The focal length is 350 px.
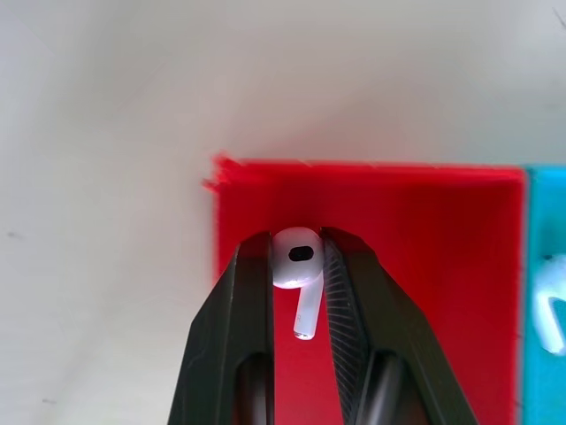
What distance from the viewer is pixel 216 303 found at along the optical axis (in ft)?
0.225

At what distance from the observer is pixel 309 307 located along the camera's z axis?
4.29 inches

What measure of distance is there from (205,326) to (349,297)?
0.093ft

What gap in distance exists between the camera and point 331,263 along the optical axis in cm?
8.8

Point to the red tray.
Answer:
[416,266]

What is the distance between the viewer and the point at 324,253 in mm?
98

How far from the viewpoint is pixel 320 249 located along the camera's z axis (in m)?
0.098

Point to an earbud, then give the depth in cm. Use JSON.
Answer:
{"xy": [297, 266], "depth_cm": 9.7}

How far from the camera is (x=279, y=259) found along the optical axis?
0.318 ft

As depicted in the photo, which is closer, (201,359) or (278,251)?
(201,359)

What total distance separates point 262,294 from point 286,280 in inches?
1.26

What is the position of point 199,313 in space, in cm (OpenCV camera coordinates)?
(-1.6, 2.0, 6.9)

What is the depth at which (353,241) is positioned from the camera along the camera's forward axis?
0.085 metres

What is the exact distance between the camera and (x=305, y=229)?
10.3 cm

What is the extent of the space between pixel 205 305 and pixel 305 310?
0.155 feet

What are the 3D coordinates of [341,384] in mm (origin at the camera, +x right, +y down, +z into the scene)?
(13, 37, 74)

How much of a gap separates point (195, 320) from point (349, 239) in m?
0.041
